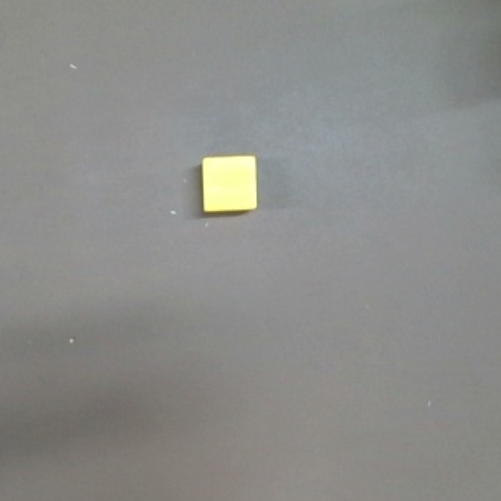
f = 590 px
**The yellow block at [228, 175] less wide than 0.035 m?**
no

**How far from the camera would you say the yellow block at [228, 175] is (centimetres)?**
around 55.7 cm

